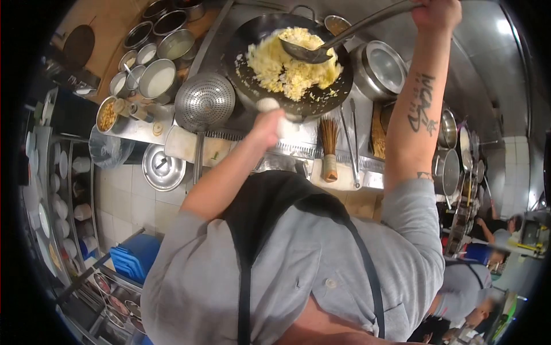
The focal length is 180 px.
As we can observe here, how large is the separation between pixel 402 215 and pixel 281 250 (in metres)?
0.181

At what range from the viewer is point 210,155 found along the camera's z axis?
1.927ft

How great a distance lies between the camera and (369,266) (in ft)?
0.575

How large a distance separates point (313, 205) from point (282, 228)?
99 millimetres

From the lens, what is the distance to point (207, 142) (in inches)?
23.50

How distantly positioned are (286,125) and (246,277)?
355mm

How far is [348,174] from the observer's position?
2.397 feet

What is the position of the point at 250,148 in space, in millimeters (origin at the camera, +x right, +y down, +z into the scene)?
(-82, -48, 378)

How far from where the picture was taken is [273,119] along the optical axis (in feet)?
1.337

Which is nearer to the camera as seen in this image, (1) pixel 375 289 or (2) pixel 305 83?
(1) pixel 375 289

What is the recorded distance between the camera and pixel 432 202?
0.200 metres

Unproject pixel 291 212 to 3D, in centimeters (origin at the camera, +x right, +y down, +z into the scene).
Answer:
(0.5, 6.9, 28.4)

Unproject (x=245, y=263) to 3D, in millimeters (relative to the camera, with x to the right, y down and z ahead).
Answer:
(-47, 103, 171)

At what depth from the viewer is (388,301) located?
0.443ft

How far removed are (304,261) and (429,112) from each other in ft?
0.909

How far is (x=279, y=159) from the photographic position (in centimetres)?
65.4

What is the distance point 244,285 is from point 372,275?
5.69 inches

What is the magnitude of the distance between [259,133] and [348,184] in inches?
19.44

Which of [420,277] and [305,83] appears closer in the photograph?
[420,277]

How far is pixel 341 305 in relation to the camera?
0.137 meters
